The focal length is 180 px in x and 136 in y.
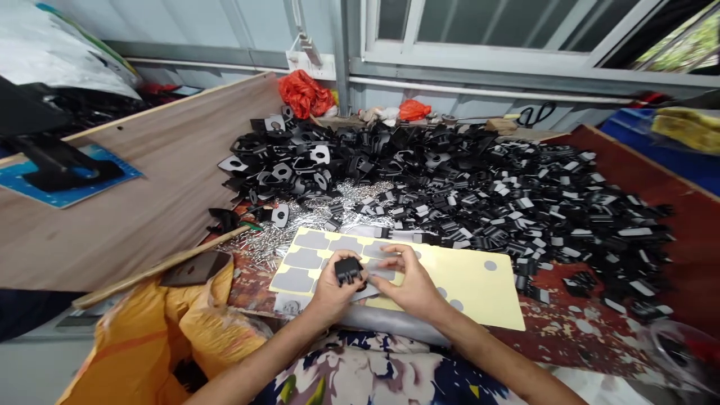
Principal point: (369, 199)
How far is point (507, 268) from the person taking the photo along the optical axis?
1.236 feet

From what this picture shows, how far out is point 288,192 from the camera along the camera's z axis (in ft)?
1.632

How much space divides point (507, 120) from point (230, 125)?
953 mm

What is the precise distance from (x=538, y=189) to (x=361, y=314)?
579 millimetres

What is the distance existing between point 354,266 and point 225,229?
1.236ft

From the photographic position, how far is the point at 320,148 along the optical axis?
0.499 metres

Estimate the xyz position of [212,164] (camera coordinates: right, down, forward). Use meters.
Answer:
(-0.378, -0.113, 0.424)

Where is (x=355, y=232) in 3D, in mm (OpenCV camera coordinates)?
(-36, 109, 447)

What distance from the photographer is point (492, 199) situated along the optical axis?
0.463 m

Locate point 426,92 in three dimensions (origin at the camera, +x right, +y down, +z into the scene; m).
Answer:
(0.222, -0.557, 0.688)

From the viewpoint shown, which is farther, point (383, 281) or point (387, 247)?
point (387, 247)

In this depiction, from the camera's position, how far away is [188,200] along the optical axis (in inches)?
15.36

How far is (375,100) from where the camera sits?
2.365 feet

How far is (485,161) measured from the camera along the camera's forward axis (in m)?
0.538

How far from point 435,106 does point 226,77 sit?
867 millimetres

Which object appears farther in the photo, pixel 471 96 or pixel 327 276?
pixel 471 96

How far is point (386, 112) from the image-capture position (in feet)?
2.199

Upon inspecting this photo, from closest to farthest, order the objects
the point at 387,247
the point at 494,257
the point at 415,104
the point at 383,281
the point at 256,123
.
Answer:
the point at 383,281 → the point at 387,247 → the point at 494,257 → the point at 256,123 → the point at 415,104

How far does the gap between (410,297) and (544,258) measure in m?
0.432

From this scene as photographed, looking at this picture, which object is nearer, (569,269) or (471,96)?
(569,269)

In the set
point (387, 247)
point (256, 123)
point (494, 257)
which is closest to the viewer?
point (387, 247)

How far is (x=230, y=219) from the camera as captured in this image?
1.466 feet

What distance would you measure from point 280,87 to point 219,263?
28.13 inches
